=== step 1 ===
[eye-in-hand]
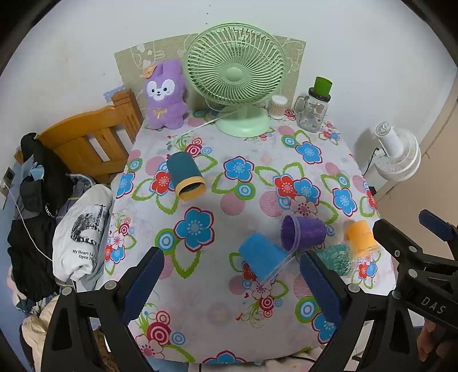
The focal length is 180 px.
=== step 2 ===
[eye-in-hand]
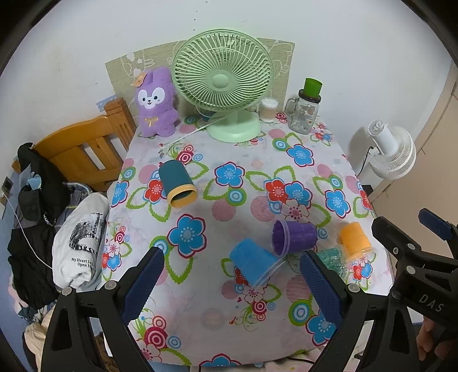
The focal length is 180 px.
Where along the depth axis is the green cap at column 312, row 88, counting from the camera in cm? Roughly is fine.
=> about 39 cm
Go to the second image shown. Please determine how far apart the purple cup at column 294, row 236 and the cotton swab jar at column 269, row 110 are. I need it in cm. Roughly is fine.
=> about 42 cm
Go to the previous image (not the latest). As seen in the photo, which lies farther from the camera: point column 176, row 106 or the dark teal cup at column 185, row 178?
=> point column 176, row 106
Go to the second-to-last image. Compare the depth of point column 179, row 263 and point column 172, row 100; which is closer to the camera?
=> point column 179, row 263
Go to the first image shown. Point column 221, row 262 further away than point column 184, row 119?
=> no
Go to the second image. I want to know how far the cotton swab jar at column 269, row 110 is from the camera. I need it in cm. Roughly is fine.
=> about 51 cm
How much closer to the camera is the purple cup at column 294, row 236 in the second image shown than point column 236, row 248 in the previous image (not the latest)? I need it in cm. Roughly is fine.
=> 5 cm
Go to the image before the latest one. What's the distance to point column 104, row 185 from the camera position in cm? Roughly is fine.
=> about 59 cm
